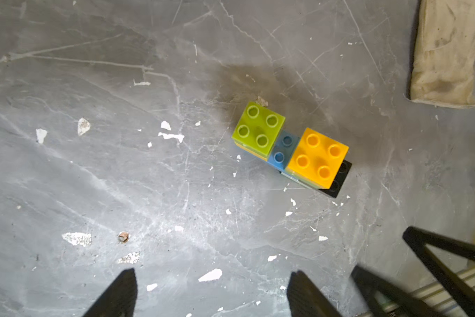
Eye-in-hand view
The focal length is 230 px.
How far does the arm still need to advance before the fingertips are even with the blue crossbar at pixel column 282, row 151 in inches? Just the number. 4.1
